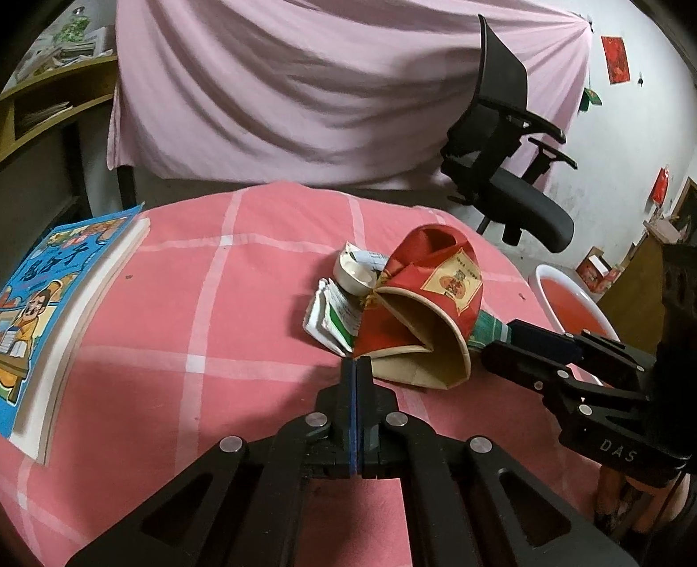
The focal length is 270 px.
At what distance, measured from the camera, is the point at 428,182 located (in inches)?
39.27

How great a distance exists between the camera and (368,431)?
0.219ft

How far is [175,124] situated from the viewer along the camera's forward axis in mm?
610

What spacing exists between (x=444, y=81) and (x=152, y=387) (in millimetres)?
1056

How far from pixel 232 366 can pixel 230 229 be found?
114 mm

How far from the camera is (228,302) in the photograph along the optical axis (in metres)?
0.142

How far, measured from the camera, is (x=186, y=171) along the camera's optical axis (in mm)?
723

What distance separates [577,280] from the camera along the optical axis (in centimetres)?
167.2

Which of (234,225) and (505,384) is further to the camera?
(234,225)

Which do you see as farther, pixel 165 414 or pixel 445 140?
pixel 445 140

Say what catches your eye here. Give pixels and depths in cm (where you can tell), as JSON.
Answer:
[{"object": "white cap", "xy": [354, 274], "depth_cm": 16.1}, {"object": "pink checked tablecloth", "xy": [195, 316], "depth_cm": 12.8}, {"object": "blue picture book", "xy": [48, 316]}, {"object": "crushed red paper cup", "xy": [421, 307], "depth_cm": 12.0}, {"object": "black office chair", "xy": [521, 198], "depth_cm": 57.1}, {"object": "pink sheet", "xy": [306, 85], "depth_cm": 66.8}]

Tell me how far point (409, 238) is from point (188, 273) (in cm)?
13.8

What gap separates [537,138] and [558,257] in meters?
1.161

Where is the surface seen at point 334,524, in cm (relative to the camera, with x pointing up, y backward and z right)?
(-9.2, -7.4, -0.6)

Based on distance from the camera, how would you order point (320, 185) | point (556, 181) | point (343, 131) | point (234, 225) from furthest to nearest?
point (556, 181), point (320, 185), point (343, 131), point (234, 225)

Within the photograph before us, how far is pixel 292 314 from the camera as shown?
0.150m

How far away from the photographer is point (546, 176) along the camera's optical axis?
952 mm

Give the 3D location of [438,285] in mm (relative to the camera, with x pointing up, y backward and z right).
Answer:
(-1, -131, 45)
